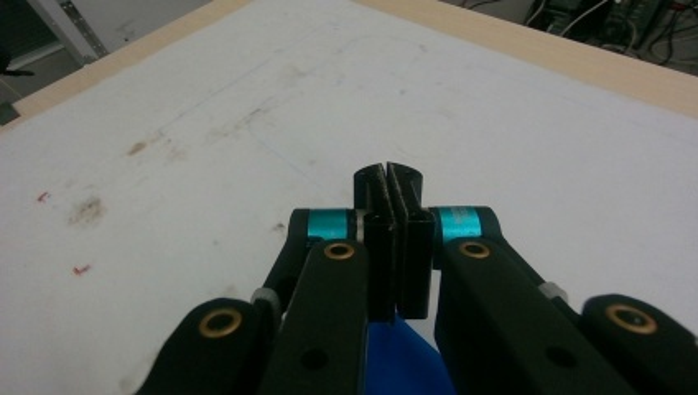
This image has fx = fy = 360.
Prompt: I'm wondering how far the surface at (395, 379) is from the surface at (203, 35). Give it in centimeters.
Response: roughly 41.7 cm

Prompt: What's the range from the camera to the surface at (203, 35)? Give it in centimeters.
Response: roughly 41.5 cm

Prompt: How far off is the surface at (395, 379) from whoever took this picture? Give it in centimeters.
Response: roughly 16.7 cm

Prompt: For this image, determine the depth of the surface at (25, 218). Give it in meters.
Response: roughly 0.275 m

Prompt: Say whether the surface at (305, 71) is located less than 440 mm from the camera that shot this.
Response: yes

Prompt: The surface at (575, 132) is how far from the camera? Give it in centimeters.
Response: roughly 25.0 cm

